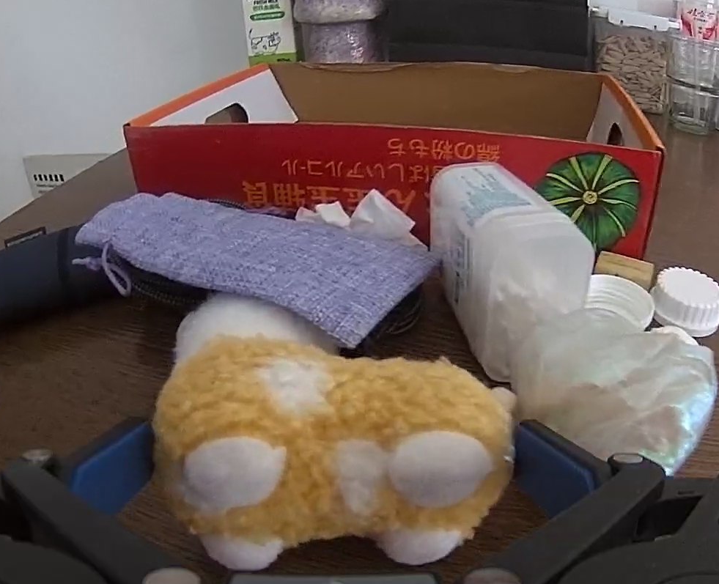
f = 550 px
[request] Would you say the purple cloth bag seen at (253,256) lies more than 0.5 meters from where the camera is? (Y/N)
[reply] N.
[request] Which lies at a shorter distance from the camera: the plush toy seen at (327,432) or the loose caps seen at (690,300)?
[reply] The plush toy.
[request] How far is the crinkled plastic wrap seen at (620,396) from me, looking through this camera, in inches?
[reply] 5.2 inches.
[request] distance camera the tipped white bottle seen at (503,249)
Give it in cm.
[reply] 19.1 centimeters.
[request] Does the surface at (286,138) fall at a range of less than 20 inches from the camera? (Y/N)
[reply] Y.
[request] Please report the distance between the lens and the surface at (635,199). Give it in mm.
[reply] 255 millimeters.
